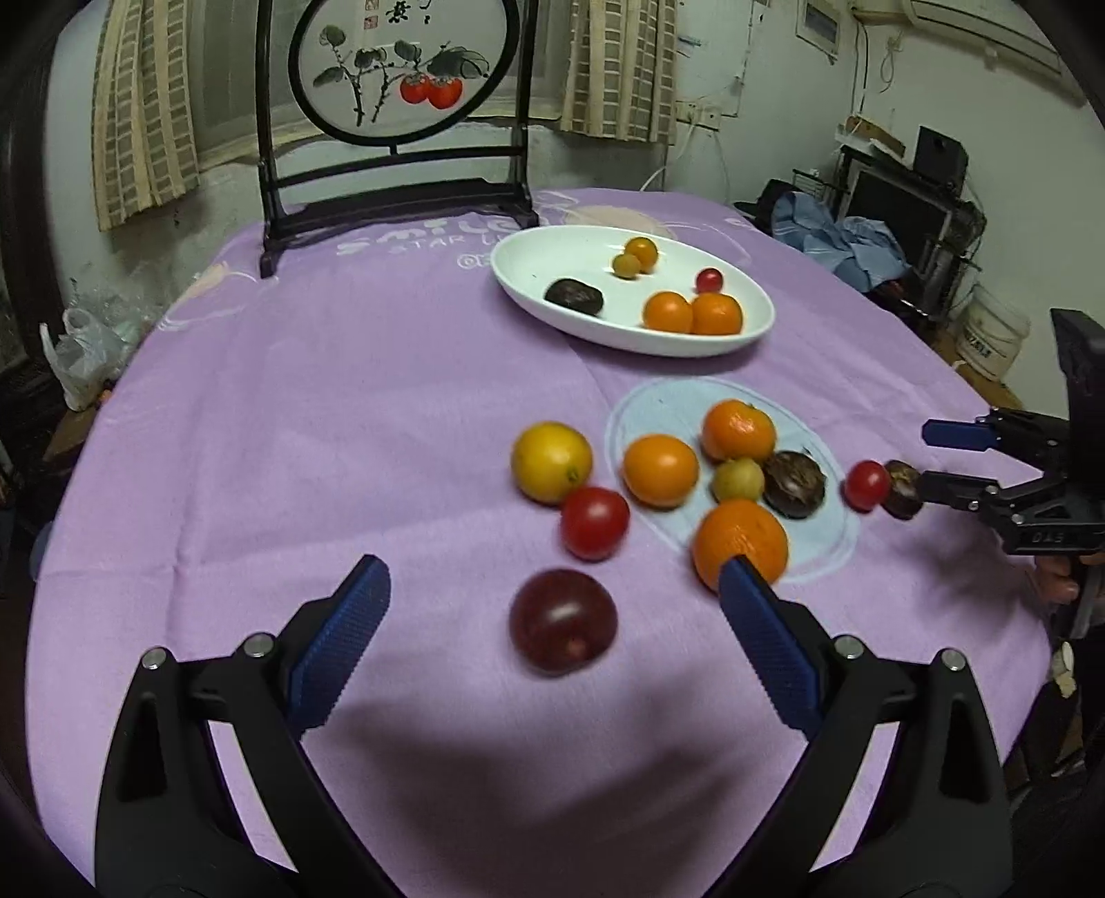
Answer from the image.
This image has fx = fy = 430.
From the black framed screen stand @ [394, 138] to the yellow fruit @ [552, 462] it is 482 mm.
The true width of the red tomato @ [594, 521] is 29 mm.
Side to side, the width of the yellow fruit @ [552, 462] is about 36 mm.
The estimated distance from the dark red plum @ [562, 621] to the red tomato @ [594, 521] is 50 mm.
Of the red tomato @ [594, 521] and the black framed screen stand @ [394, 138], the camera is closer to the red tomato.
